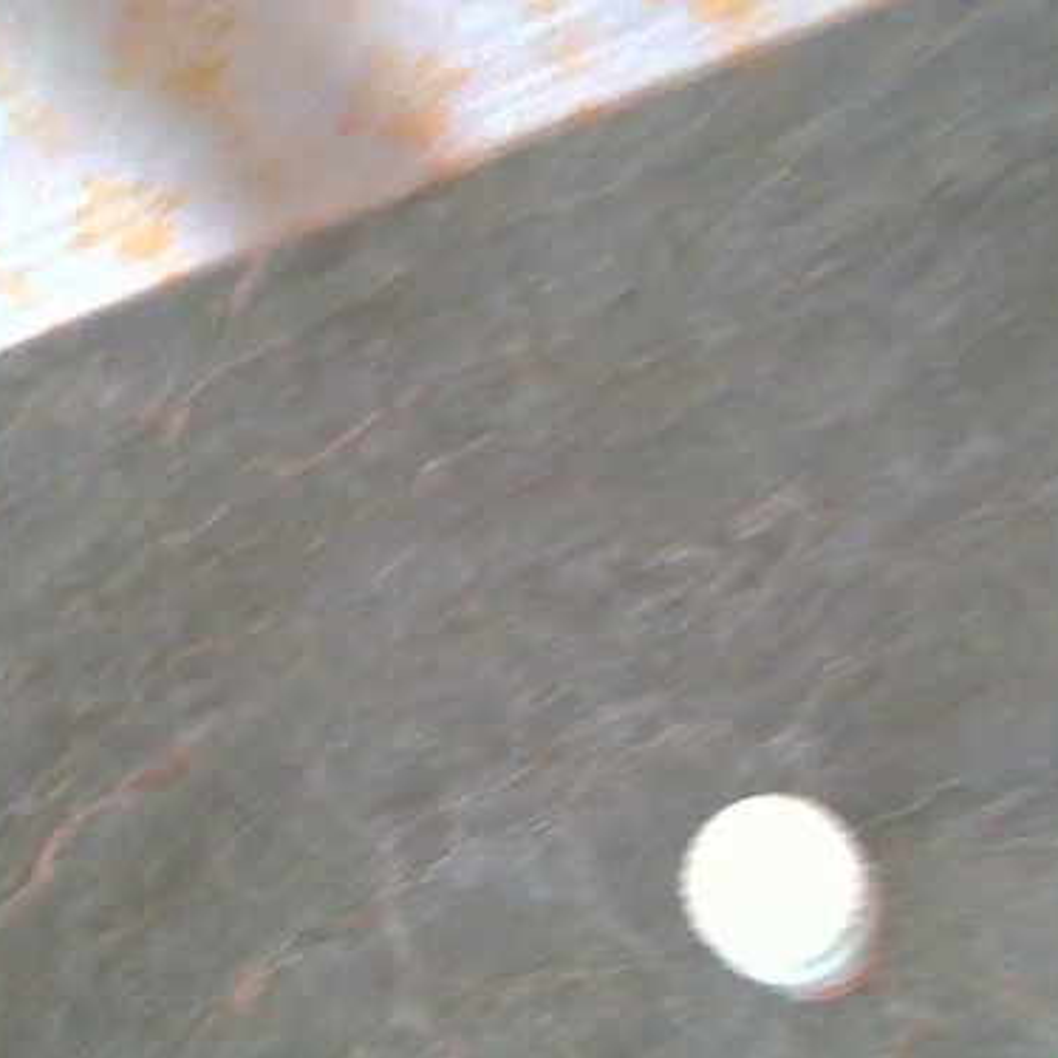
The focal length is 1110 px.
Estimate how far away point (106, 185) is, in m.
0.49
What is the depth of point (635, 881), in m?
0.36
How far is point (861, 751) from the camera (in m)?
0.34
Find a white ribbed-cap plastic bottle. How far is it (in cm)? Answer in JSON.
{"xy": [779, 892], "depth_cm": 25.7}
